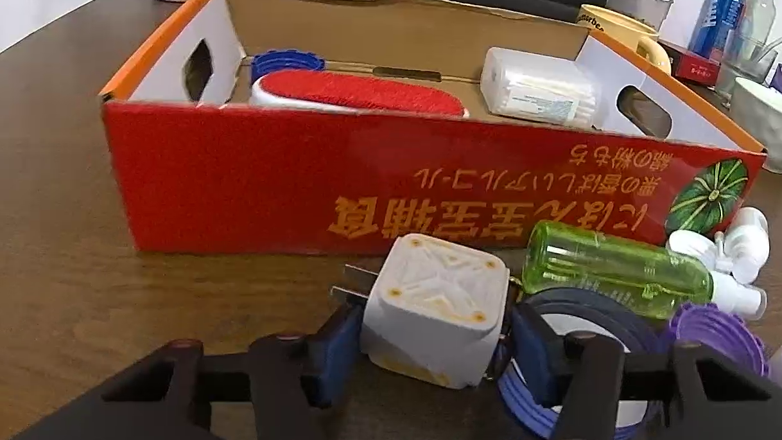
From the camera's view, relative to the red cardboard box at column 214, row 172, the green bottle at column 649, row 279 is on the right.
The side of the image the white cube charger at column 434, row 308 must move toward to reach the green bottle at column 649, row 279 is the right.
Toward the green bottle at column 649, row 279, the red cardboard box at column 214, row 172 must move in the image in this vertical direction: down.
